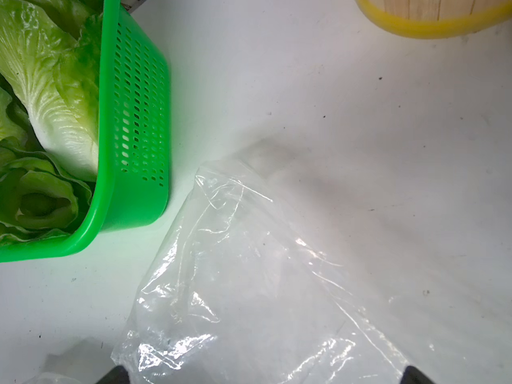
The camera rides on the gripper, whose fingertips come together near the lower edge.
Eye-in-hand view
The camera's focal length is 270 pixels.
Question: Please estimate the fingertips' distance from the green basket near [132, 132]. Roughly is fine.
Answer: About 235 millimetres

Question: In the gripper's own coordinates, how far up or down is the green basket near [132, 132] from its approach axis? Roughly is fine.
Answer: Up: 48 millimetres

